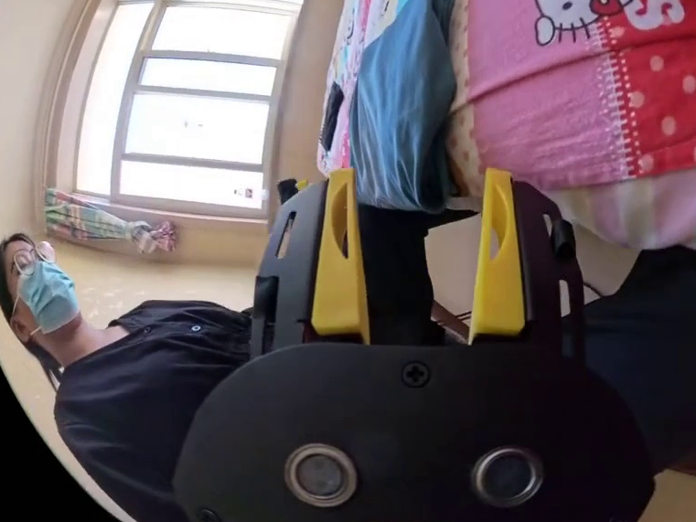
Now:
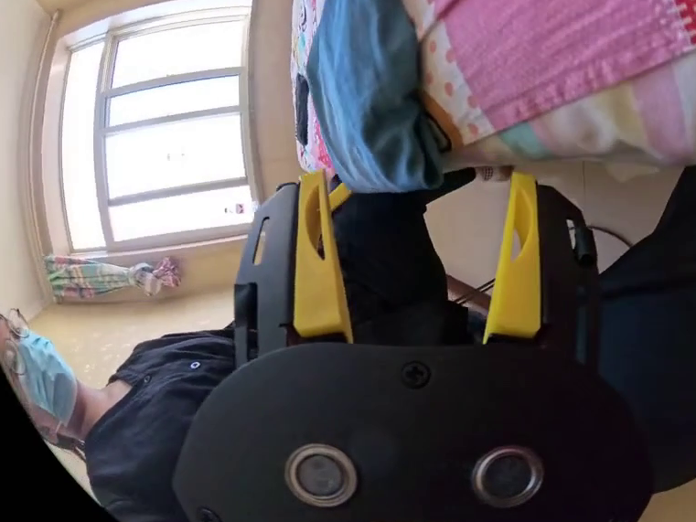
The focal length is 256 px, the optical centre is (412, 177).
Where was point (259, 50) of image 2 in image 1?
[300, 49]
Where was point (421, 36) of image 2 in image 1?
[455, 106]
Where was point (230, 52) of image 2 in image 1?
[272, 44]
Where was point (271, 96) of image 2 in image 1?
[302, 95]
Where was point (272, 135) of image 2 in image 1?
[295, 132]
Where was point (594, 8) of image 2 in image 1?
[571, 135]
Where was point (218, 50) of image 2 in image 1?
[261, 39]
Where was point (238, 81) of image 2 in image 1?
[274, 73]
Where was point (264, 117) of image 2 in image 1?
[292, 113]
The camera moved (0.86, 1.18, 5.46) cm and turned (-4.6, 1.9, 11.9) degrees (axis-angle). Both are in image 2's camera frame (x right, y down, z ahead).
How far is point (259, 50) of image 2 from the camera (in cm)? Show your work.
Match in image 1: (300, 49)
Lens distortion: too large to triangulate
Depth by eye ≈ 134.4 cm
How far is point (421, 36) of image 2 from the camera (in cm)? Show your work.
Match in image 1: (455, 106)
Lens distortion: too large to triangulate
Depth by eye ≈ 15.1 cm
